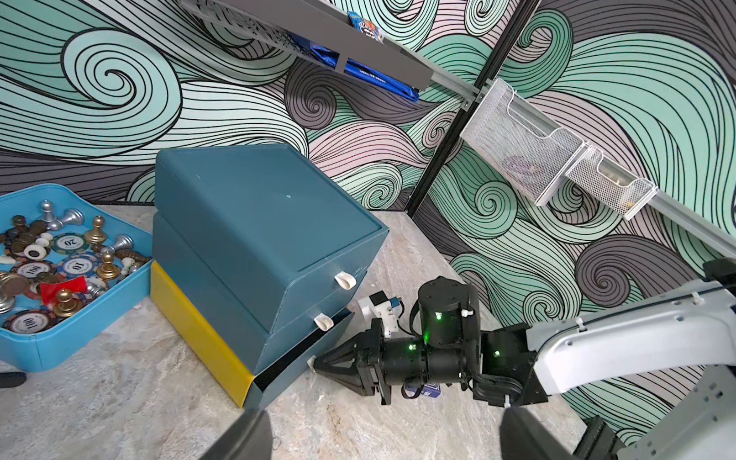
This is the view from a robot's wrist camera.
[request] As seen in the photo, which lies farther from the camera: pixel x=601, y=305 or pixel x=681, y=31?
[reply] pixel x=601, y=305
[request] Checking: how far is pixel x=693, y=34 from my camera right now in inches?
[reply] 20.4 inches
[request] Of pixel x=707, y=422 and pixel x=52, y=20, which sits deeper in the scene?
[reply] pixel x=52, y=20
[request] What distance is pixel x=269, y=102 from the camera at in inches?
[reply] 24.0 inches
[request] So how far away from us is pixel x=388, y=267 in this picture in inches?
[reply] 29.1 inches
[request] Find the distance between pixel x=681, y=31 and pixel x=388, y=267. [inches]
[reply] 27.1 inches
